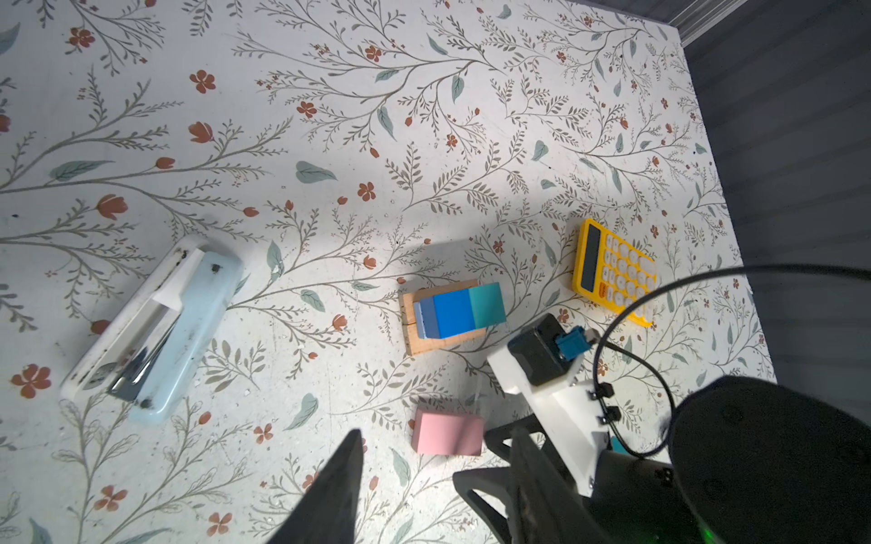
**Camera-relative depth: does the stapler at (143,356) move closer or farther to get to the yellow calculator at (615,273)?**
farther

**How must the dark blue block at (455,314) translate in the camera frame (left/right, up/down, forward/back) to arrive where the yellow calculator at (615,273) is? In cm, please. Round it.**
20 to the right; 3 up; 14 forward

**Horizontal direction for moving the pink block at (446,433) to the yellow calculator at (615,273)? (left/right)**
right

**Which way should the gripper move sideways to line up with the stapler at (143,356), left or right?**
left

**Compared to the yellow calculator at (615,273), which way vertically is the stapler at (143,356) in the image, down or up?**
down

**Judging by the image, which way, down or up, should the pink block at (446,433) go to reach the dark blue block at (455,314)?**
up

